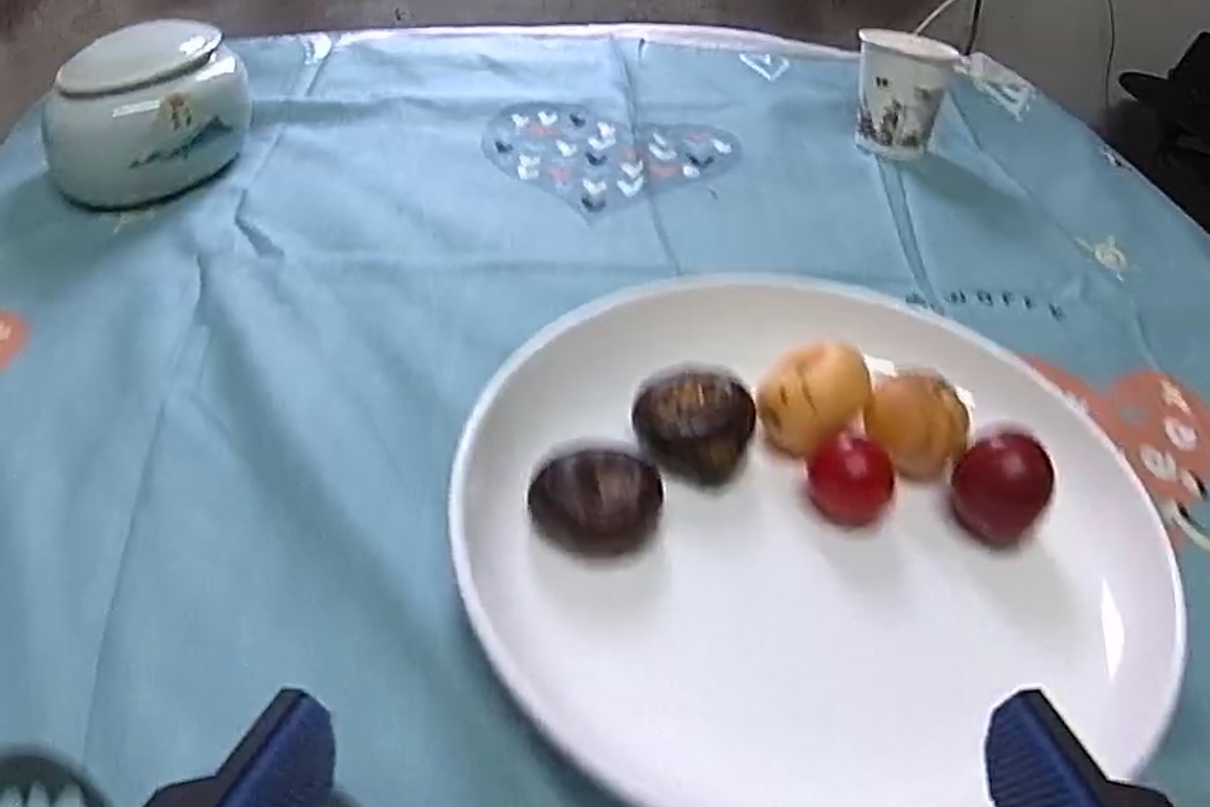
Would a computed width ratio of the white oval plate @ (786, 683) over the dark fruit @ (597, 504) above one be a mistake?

No.

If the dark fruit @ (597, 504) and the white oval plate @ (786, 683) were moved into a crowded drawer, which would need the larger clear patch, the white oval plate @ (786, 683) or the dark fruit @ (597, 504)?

The white oval plate.

